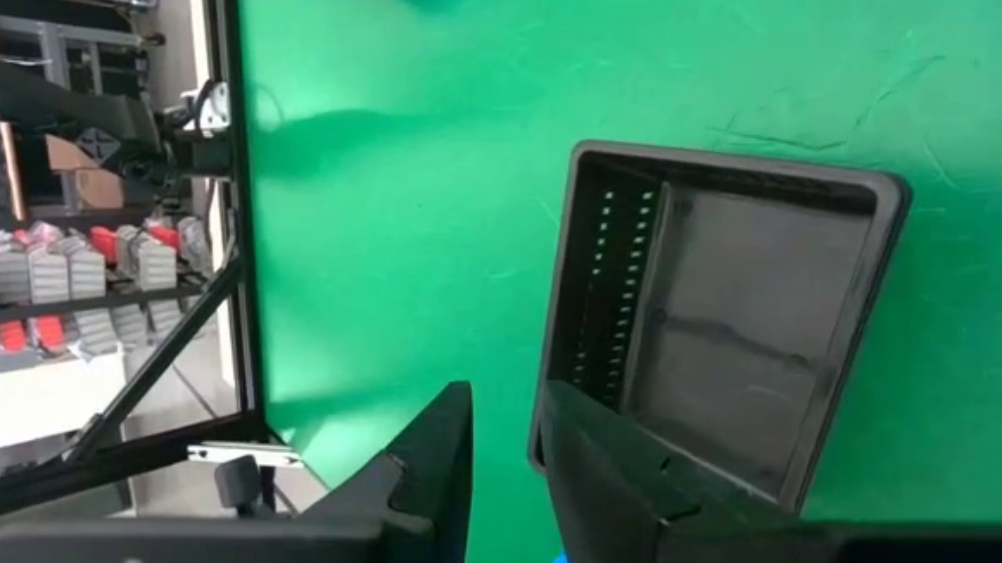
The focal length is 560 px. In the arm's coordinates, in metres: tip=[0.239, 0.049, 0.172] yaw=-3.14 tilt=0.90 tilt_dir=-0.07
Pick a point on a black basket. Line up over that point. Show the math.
Black basket: pixel (722, 253)
Going straight down, the gripper lands at: (837, 273)
Error right in the picture ≈ -0.045 m
Error up in the picture ≈ 0.001 m
Picture right, in the arm's axes = (cos(yaw), sin(yaw)) = (cos(-3.14), sin(-3.14)) = (-1.000, -0.002)
Picture up, in the arm's axes = (-sin(yaw), cos(yaw)) = (0.002, -1.000)
Move = error right · picture right + error up · picture up = -0.045 · (-1.000, -0.002) + 0.001 · (0.002, -1.000) = (0.045, -0.001) m
Target = tip + move = (0.239, 0.049) + (0.045, -0.001) = (0.284, 0.048) m
Distance to move = √(0.045² + (-0.001)²) = 0.045 m
Lined up before moving (within 0.02 m)? 0.045 ≥ 0.02, so no
